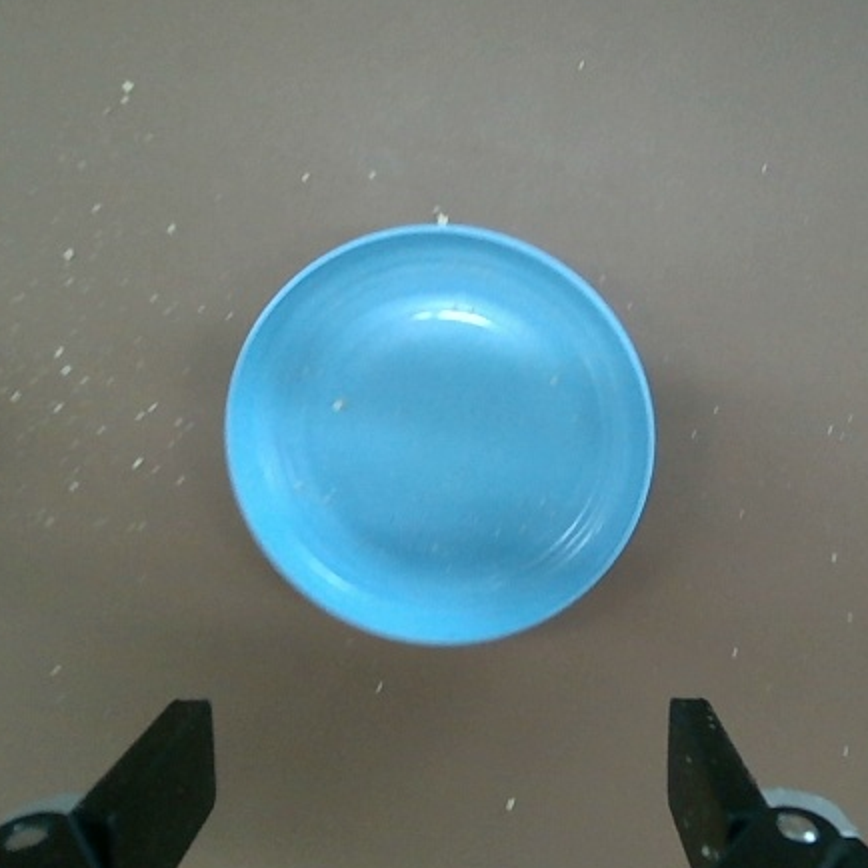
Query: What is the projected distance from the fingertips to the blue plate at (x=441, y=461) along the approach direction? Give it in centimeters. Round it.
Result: Approximately 22 centimeters.
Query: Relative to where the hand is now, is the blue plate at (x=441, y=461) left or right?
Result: Left, I think.
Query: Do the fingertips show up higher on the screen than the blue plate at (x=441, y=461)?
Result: No.
